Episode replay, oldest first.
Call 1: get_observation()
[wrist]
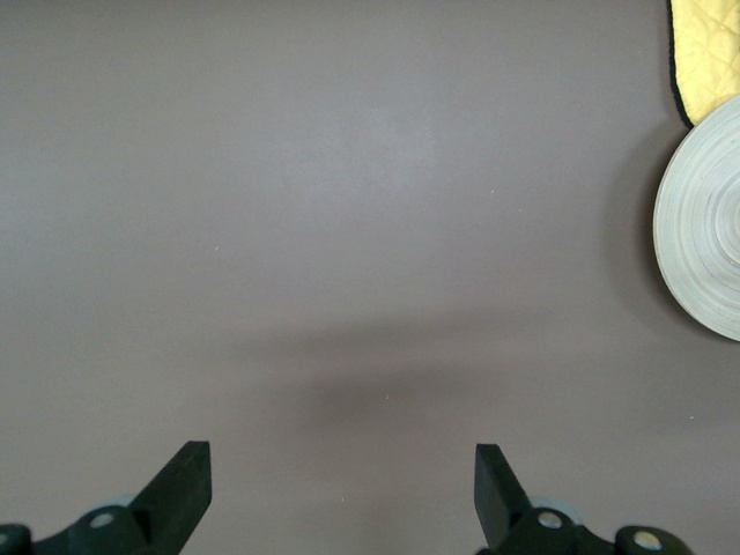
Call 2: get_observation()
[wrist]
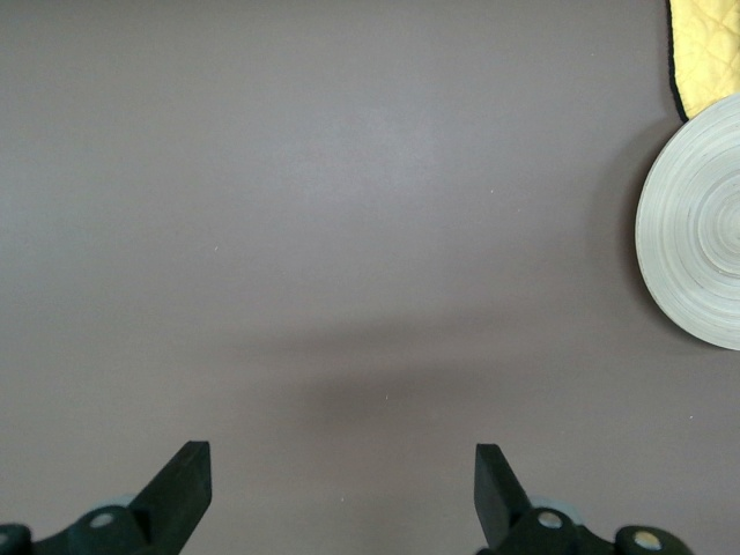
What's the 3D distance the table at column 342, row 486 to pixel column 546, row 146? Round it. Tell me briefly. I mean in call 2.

Estimated: 49 cm.

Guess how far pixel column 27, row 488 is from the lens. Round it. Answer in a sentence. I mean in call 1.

It's 59 cm away.

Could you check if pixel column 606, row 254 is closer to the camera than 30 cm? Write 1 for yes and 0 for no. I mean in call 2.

0

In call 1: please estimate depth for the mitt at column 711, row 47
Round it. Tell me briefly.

Maybe 50 cm.

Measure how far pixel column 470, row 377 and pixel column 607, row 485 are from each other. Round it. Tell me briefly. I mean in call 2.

About 23 cm apart.

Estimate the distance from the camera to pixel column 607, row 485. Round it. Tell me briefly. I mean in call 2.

Around 58 cm.

